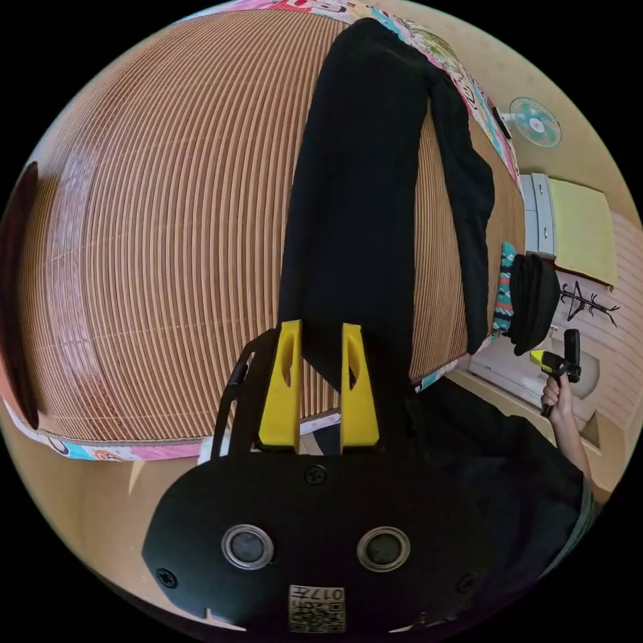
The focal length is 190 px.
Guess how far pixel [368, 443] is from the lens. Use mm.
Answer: 61 mm
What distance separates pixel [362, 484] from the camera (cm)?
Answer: 4.4 cm
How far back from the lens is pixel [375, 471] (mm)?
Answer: 47 mm
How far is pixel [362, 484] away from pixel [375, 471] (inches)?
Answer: 0.2 in
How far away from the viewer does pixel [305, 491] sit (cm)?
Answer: 4.2 cm
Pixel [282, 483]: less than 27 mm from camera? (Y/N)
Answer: N
